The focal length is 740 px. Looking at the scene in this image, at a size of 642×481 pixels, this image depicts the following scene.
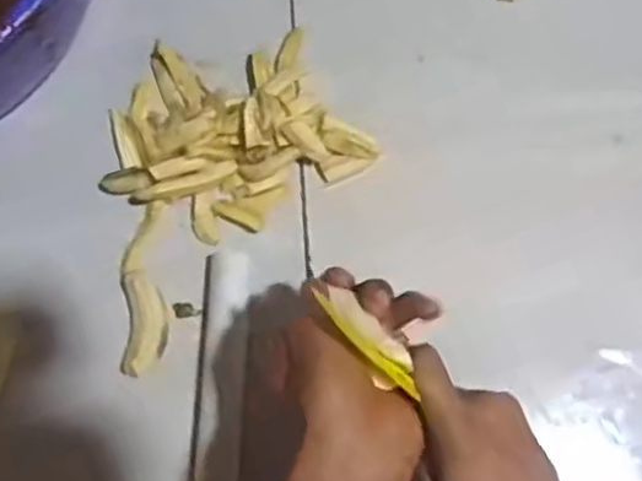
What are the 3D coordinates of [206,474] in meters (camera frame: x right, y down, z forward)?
(-0.068, 0.139, 0.467)

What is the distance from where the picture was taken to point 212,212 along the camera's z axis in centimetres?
52.8

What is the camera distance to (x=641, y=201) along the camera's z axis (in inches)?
25.91

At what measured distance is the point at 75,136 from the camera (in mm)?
726

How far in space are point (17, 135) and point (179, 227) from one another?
0.875ft

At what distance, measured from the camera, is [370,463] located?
34.5 centimetres

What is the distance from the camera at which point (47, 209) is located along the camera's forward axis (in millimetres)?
722

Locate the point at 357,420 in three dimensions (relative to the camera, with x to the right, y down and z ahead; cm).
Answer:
(1.7, 8.0, 34.7)

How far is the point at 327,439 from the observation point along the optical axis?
13.33 inches

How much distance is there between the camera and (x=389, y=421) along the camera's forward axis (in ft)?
1.17

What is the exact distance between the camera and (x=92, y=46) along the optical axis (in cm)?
71.1

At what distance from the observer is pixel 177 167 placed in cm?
51.9

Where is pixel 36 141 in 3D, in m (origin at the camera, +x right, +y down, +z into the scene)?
(-0.268, -0.095, 0.707)

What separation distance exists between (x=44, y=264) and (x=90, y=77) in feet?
0.60
